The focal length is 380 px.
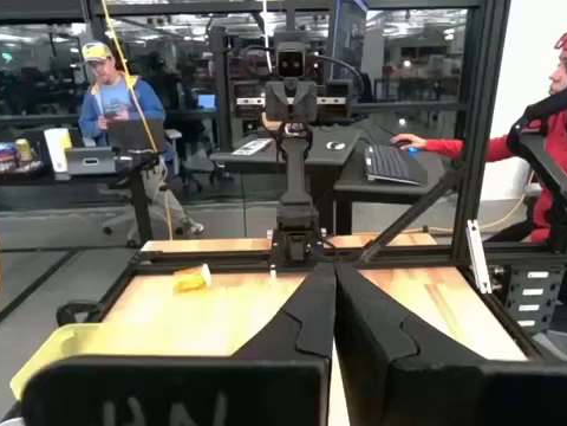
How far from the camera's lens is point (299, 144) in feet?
2.574

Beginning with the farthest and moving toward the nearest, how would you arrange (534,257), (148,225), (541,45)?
(541,45) > (148,225) > (534,257)

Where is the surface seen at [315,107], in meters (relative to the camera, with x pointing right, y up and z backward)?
(0.050, 0.162, -0.586)

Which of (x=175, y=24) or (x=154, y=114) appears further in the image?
(x=175, y=24)

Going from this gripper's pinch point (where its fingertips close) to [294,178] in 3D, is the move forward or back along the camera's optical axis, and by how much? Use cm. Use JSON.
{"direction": "forward", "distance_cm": 69.0}

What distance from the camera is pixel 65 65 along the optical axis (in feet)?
11.209

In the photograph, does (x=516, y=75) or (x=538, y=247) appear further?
(x=516, y=75)

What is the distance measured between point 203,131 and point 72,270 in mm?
1635

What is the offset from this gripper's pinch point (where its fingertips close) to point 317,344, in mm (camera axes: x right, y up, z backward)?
(-9, -1, 47)

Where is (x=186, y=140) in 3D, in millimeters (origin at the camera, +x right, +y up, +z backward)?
(-915, 685, -3654)

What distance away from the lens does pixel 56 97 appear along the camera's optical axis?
3.488m

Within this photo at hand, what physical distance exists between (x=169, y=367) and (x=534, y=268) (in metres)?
0.996

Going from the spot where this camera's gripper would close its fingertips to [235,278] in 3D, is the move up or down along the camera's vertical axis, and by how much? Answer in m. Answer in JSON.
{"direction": "down", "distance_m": 0.123}

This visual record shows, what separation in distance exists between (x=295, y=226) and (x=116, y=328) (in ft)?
1.294

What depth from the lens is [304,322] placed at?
69 millimetres

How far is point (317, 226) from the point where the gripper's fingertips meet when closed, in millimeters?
751

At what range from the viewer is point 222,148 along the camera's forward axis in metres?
1.425

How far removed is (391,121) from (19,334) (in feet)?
10.875

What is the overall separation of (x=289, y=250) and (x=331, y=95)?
377 mm

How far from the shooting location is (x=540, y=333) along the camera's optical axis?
896mm

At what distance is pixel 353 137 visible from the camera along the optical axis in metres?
1.495

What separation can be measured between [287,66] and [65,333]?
539 millimetres

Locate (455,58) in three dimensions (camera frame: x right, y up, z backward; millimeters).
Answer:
(1672, 1499, -3647)

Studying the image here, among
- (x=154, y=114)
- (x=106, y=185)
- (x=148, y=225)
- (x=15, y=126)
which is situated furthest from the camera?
(x=15, y=126)

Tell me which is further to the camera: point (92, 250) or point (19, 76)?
point (19, 76)

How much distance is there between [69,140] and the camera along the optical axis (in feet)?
7.161

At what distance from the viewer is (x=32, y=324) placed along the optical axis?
222.6cm
